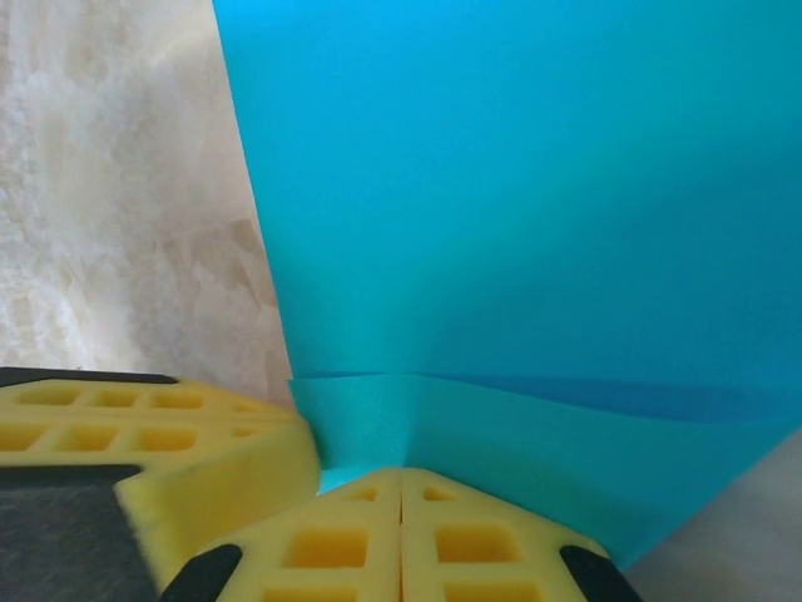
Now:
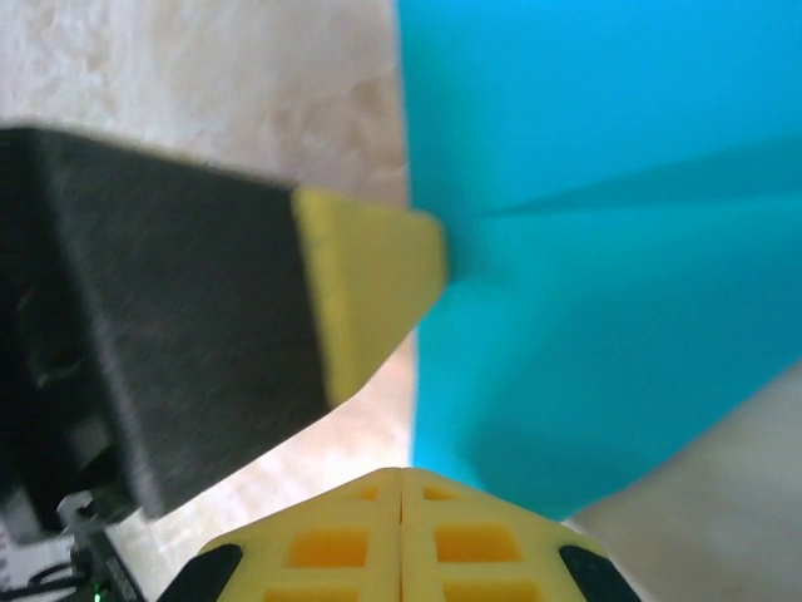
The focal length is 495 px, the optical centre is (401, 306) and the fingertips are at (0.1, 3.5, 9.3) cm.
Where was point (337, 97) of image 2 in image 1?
[218, 232]
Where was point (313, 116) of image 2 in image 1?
[200, 247]
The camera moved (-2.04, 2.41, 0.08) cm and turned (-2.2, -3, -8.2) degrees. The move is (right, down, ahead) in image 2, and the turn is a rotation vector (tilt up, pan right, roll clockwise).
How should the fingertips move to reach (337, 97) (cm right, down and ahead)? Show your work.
In image 1: (218, 232)
Lens distortion: small
Without the rotation = (218, 232) rotated by (2.2, 3, 8.2) degrees = (259, 191)
Shift in y = 191 − 97 = 94 px
Pixels from centre = 191 − 306 = -115 px
Depth = (focal length × move down − pixels from centre × move ahead) / shift = (495 × 2.41 − (-115) × 0.08) / 94 = (1192.95 − (-9.2)) / 94 = 1202.15 / 94 = 12.8 cm
Right of the camera = (x − centre x) × depth / focal length = (337 − 401) × 12.8 / 495 = -1.7 cm
Down from the camera = (y − centre y) × depth / focal length = (97 − 306) × 12.8 / 495 = -5.4 cm
Offset = (right, down, depth) − fingertips = (-1.7, -5.4, 12.8) − (0.1, 3.5, 9.3) = (-1.8, -8.9, 3.5) cm
Is that point where the fingertips would close? no
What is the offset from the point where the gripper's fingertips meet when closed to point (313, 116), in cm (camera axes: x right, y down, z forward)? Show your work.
In image 1: (200, 247)
Lens distortion: small
Without the rotation = (200, 247) rotated by (2.2, 3, 8.2) degrees = (240, 203)
Shift in y = 203 − 116 = 87 px
Pixels from centre = 203 − 306 = -103 px
Depth = (focal length × move down − pixels from centre × move ahead) / shift = (495 × 2.41 − (-103) × 0.08) / 87 = (1192.95 − (-8.24)) / 87 = 1201.19 / 87 = 13.8 cm
Right of the camera = (x − centre x) × depth / focal length = (313 − 401) × 13.8 / 495 = -2.5 cm
Down from the camera = (y − centre y) × depth / focal length = (116 − 306) × 13.8 / 495 = -5.3 cm
Offset = (right, down, depth) − fingertips = (-2.5, -5.3, 13.8) − (0.1, 3.5, 9.3) = (-2.6, -8.8, 4.5) cm
Is that point where the fingertips would close? no
